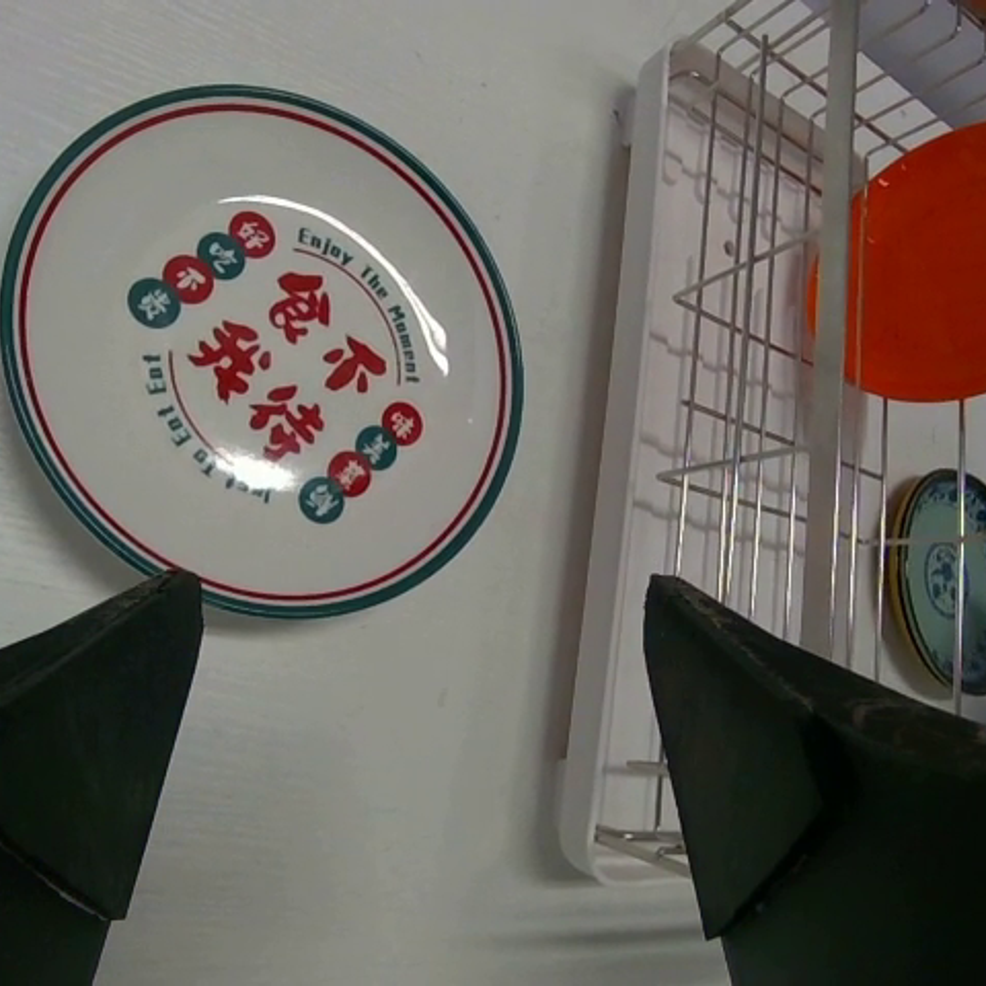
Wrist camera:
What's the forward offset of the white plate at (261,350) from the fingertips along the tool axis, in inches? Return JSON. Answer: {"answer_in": 6.3}
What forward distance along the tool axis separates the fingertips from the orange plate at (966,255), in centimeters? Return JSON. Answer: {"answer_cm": 27.3}
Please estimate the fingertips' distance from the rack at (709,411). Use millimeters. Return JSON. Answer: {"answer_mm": 307}
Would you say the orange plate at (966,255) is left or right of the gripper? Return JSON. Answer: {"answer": "right"}
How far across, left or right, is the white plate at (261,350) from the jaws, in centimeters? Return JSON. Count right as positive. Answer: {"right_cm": -6.7}
